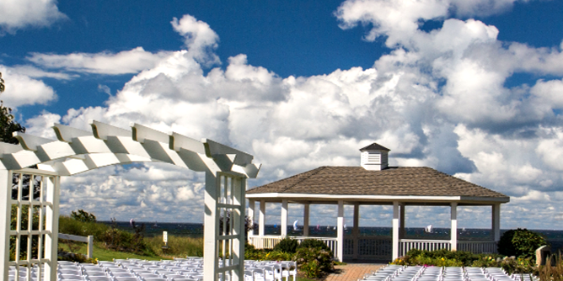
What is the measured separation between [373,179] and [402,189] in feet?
6.61

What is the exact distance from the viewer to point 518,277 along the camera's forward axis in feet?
45.7

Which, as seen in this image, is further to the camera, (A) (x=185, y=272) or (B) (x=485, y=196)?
(B) (x=485, y=196)

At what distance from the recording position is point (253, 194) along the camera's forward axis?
2577 cm

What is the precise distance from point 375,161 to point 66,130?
2440 cm

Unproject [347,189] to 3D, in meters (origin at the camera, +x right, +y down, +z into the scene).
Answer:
(2.56, 1.93, 26.25)

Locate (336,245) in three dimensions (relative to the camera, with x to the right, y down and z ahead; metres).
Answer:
(2.02, 3.87, 24.76)

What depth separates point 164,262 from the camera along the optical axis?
1680 cm

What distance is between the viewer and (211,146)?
5606mm

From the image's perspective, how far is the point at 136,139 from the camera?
548 cm

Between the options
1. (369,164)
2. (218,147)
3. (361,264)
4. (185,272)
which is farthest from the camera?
(369,164)

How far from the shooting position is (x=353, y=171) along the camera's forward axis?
2932 centimetres

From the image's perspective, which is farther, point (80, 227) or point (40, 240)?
point (80, 227)

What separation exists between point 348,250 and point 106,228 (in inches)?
409

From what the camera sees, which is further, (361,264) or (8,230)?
(361,264)

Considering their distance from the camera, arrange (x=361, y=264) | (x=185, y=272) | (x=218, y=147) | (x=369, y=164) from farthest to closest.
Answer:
(x=369, y=164) > (x=361, y=264) > (x=185, y=272) > (x=218, y=147)

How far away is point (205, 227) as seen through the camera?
574 cm

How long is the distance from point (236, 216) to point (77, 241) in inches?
751

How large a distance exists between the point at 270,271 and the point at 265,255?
21.9 feet

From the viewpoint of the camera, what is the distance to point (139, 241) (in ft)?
92.9

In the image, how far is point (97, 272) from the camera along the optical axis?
12489mm

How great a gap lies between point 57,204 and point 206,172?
6.57 ft

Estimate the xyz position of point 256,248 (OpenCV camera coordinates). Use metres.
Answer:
(-0.92, 3.99, 24.56)
